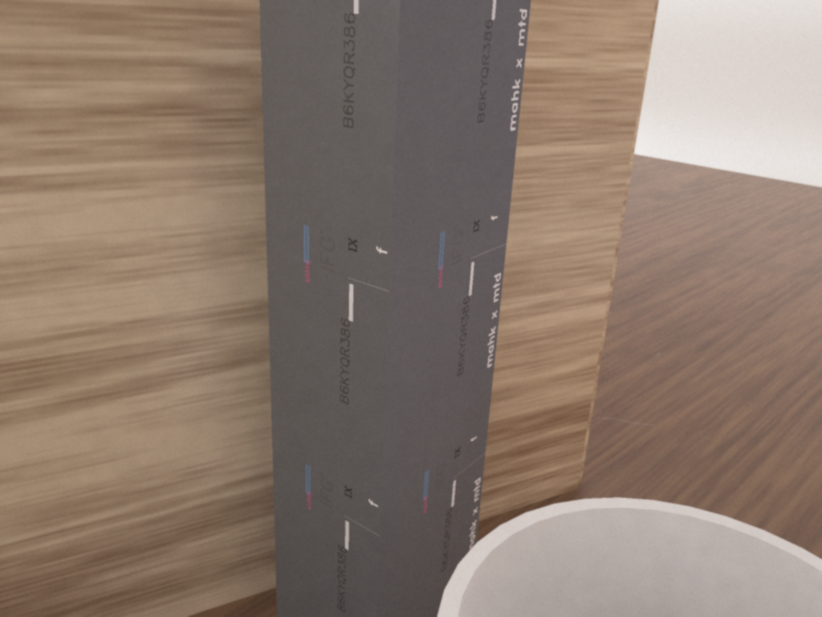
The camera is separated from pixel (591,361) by 28.5 centimeters.
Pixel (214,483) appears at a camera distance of 22.3 centimeters.
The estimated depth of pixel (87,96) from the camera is 16.9 centimeters.
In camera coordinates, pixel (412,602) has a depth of 20.0 centimeters.
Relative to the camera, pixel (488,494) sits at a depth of 28.4 centimeters.
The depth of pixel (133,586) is 22.2 centimeters.
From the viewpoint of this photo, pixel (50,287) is 18.0 centimeters away.
